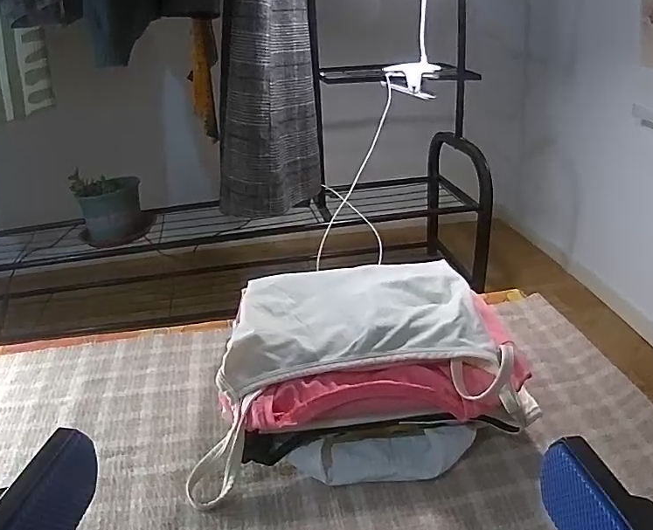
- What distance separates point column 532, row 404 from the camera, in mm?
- 464 millimetres
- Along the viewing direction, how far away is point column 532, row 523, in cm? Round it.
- 39 centimetres
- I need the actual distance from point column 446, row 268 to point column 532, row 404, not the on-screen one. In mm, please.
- 171 millimetres
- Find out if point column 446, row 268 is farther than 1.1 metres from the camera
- No
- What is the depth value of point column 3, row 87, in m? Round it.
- 0.98 metres
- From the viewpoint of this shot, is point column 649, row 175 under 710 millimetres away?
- No
